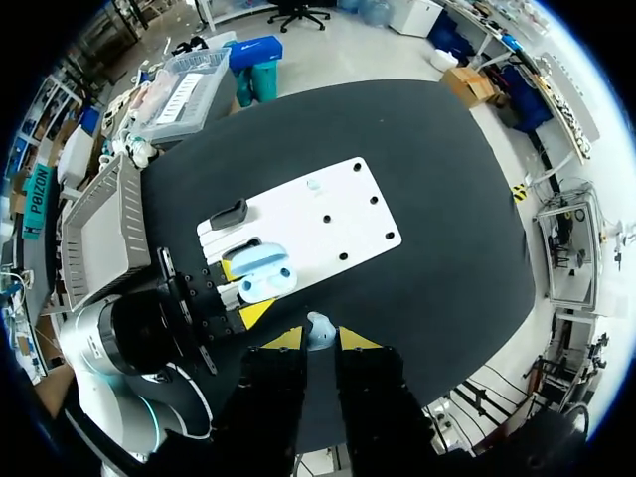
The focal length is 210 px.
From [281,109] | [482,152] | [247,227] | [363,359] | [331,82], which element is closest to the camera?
[363,359]

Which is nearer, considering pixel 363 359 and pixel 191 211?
pixel 363 359

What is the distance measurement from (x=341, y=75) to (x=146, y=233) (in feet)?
5.315

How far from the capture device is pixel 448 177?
13.35 inches

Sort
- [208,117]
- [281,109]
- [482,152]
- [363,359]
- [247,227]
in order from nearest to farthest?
[363,359], [247,227], [281,109], [482,152], [208,117]

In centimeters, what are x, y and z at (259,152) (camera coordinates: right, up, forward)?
(-10.7, 16.6, 32.1)

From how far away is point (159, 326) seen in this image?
0.139 m

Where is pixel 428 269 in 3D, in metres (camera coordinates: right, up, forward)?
(0.182, -0.035, 0.325)

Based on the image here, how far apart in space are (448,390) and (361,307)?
304mm

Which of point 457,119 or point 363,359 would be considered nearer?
point 363,359

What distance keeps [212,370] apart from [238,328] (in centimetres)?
6.6

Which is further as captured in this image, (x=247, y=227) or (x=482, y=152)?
(x=482, y=152)

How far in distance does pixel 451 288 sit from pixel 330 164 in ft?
1.012

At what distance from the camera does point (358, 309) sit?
0.314m

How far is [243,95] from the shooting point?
100.1 centimetres

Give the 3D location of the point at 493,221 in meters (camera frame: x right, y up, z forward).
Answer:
(0.373, 0.062, 0.343)

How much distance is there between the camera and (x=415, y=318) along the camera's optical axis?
12.60 inches

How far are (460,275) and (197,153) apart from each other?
54.7 centimetres

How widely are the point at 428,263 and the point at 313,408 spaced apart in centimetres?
33.2

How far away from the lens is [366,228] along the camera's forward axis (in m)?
0.315

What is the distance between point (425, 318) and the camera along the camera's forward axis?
322 millimetres

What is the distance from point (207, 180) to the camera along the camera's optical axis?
0.313 meters

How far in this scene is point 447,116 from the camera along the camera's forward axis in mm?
353
